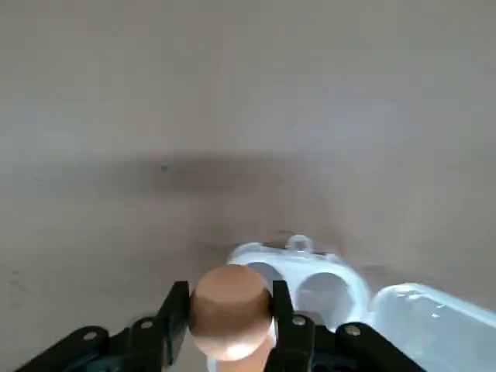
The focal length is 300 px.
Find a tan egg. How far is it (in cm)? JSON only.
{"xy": [229, 313], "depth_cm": 13.9}
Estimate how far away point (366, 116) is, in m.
0.22
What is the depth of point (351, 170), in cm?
22.3
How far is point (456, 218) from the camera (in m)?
0.22
